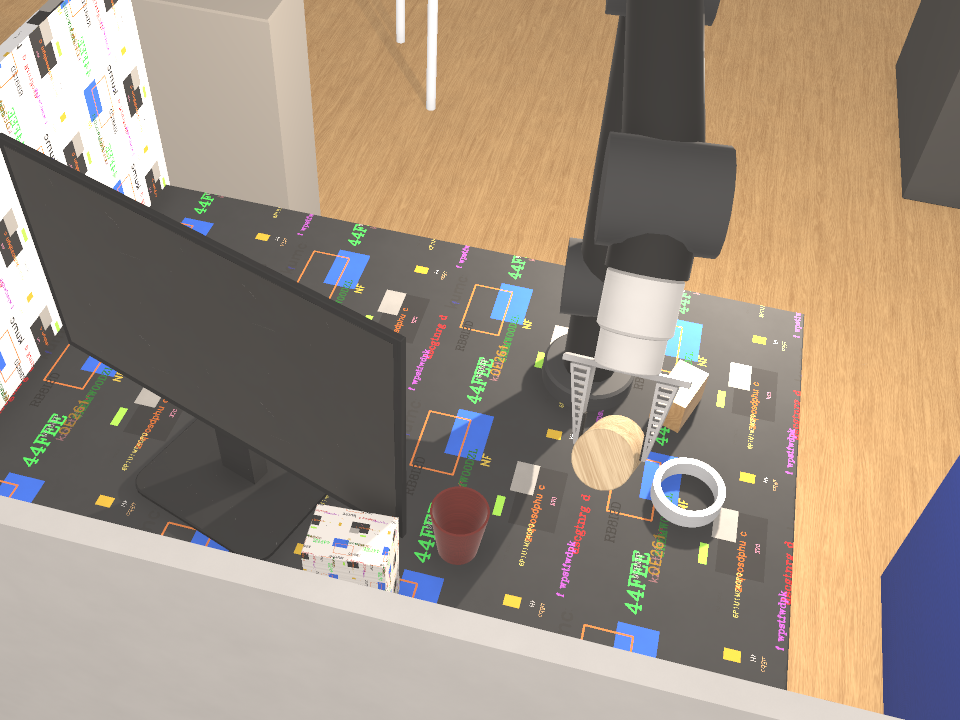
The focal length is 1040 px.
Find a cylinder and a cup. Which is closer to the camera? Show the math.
Cylinder: at (608, 452), depth: about 94.4 cm
Cup: at (459, 519), depth: about 131.0 cm
Depths: 94.4 < 131.0
Closer to the camera: cylinder
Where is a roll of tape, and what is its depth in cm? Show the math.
Position in the image: (695, 471)
Endpoints: (653, 479), (721, 505)
Apparent size = sqrt((721 - 653)^2 + (505 - 479)^2) = 73 px
Real size: about 9.3 cm
Distance from the camera = focal length * real size / apparent size = 1040 * 9.3 / 73 = 132.5 cm
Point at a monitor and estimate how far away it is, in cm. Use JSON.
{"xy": [222, 362], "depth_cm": 116.4}
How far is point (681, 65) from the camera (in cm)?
95.0
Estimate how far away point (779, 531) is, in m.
1.353
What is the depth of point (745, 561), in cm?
131.9
